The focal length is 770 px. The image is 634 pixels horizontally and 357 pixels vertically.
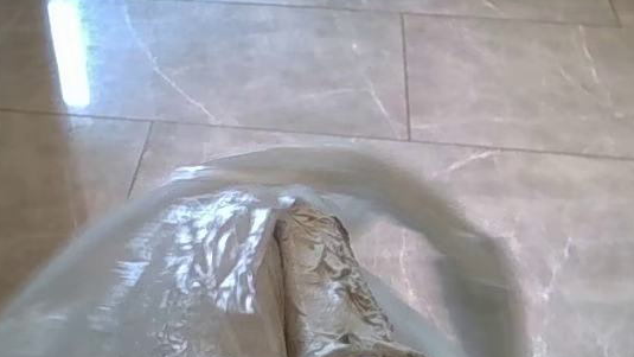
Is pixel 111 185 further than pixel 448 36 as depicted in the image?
No

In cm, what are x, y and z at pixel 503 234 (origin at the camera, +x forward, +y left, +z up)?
(108.2, -24.4, -7.8)

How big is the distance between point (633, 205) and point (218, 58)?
0.708 m

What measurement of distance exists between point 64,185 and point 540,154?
0.723m

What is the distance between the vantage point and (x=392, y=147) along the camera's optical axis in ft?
4.004

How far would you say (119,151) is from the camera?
1.169 m

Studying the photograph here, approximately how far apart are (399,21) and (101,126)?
2.056ft

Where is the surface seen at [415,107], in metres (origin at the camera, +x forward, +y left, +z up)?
(1.319, -0.153, 0.113)

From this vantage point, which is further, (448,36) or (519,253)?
(448,36)

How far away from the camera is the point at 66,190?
108.9 cm

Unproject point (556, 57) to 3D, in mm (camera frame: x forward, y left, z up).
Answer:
(1473, -414, 209)

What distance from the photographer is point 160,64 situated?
4.477 ft

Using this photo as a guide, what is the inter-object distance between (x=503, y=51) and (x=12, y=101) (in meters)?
0.869

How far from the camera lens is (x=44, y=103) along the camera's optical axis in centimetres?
124.9

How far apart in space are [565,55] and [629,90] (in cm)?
13.2

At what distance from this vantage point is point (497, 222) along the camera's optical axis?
43.78 inches

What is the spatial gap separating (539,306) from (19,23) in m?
1.060

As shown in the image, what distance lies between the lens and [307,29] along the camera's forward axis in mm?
1492

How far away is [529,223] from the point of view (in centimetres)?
111.9

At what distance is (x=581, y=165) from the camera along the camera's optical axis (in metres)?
1.233
